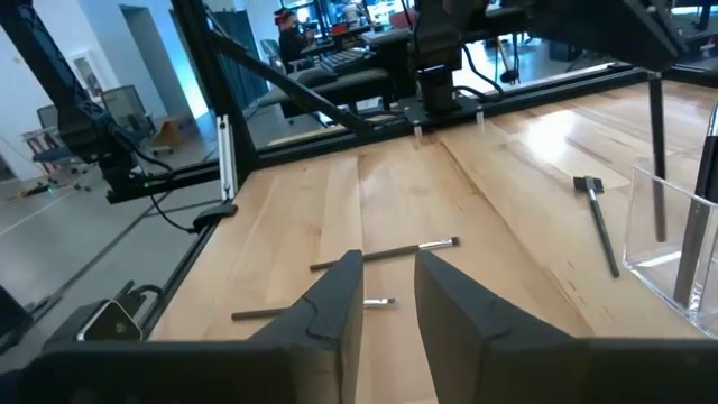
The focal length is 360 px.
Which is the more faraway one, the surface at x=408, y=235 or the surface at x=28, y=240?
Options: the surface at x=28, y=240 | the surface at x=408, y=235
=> the surface at x=28, y=240
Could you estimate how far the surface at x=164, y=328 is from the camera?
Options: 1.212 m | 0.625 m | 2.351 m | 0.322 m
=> 0.322 m
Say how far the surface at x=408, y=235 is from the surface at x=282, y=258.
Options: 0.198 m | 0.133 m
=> 0.133 m
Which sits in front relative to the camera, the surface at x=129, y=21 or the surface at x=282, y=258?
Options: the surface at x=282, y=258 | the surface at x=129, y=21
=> the surface at x=282, y=258
